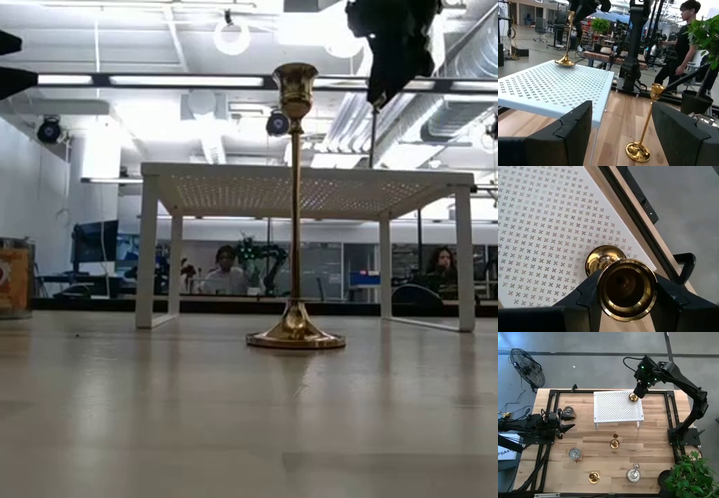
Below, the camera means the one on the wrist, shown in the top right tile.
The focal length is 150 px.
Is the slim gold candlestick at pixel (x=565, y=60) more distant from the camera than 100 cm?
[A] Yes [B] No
B
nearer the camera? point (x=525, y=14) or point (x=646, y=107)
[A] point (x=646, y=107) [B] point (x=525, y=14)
A
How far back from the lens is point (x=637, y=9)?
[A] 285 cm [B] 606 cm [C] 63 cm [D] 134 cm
C
